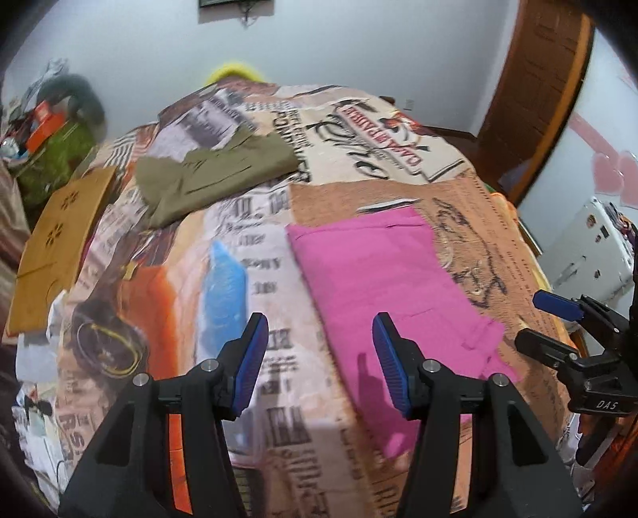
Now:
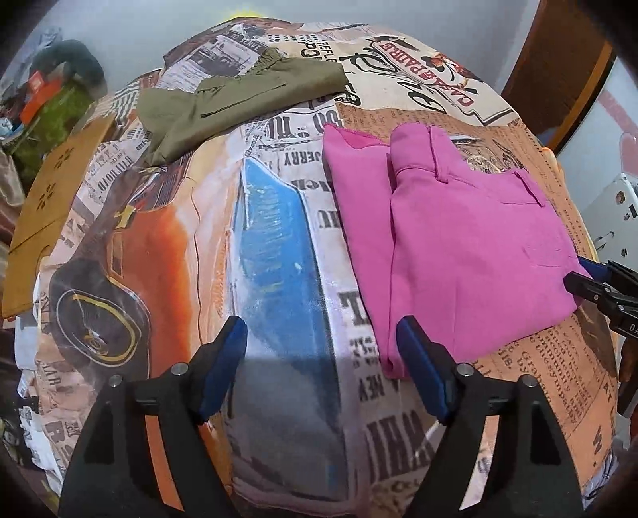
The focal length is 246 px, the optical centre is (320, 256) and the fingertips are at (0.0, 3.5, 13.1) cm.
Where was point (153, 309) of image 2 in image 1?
[151, 339]
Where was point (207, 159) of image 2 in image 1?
[190, 231]
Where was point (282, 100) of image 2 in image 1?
[248, 181]
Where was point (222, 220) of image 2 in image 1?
[197, 284]
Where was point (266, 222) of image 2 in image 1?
[222, 288]
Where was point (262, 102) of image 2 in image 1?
[231, 184]
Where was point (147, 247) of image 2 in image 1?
[147, 296]
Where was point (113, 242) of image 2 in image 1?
[121, 289]
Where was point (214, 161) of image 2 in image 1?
[195, 234]
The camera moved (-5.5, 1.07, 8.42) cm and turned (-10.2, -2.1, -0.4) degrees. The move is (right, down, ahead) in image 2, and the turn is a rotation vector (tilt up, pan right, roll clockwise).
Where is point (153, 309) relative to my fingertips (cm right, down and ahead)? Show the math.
Match in image 1: (151, 339)
Lens distortion: too large to triangulate
Estimated depth ≈ 15.8 cm
Right of the camera ≈ -13.2 cm
Down from the camera ≈ 4.2 cm
Offset = (right, down, depth) − fingertips = (-13.2, 4.2, 15.8) − (0.0, 3.5, 13.1) = (-13.2, 0.7, 2.7) cm
Between the fingers? no
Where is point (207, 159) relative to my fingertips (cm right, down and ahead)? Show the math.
Match in image 1: (190, 231)
Lens distortion: too large to triangulate
Estimated depth ≈ 23.5 cm
Right of the camera ≈ -12.4 cm
Down from the camera ≈ -10.7 cm
Offset = (right, down, depth) − fingertips = (-12.4, -10.7, 23.5) − (0.0, 3.5, 13.1) = (-12.4, -14.2, 10.4) cm
Between the fingers? no
